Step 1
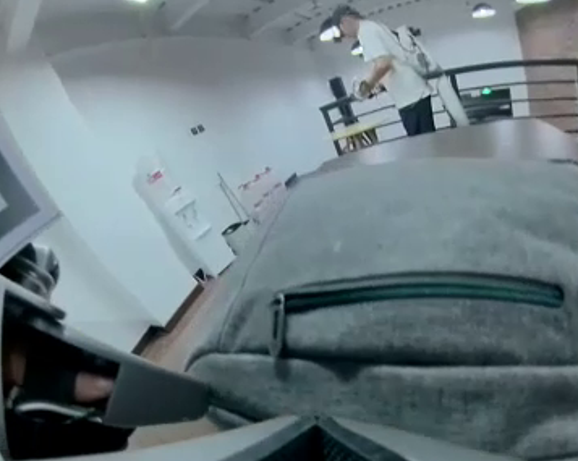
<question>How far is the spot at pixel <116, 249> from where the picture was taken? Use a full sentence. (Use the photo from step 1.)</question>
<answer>Seen from the camera, the spot at pixel <116, 249> lies at a depth of 182 centimeters.</answer>
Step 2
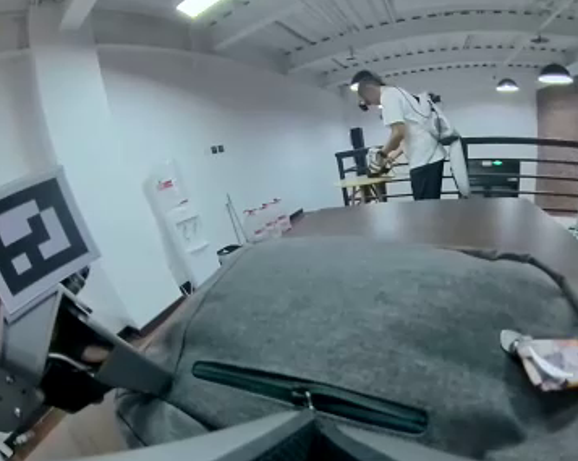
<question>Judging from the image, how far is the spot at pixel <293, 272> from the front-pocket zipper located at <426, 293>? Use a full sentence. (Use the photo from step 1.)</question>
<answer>In the real scene, the spot at pixel <293, 272> and the front-pocket zipper located at <426, 293> are separated by 9 centimeters, point to point.</answer>
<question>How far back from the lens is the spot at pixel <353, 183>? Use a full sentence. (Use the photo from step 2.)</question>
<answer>The camera sees the spot at pixel <353, 183> at a depth of 256 centimeters.</answer>
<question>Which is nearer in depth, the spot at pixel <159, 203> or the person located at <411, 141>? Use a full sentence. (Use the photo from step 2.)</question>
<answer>Depth-wise, of the spot at pixel <159, 203> and the person located at <411, 141>, the nearer is the person located at <411, 141>.</answer>
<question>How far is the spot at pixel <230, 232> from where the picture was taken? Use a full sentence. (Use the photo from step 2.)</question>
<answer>The camera sees the spot at pixel <230, 232> at a depth of 298 centimeters.</answer>
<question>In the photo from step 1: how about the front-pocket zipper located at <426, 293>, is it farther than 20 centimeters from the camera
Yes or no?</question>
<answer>no</answer>
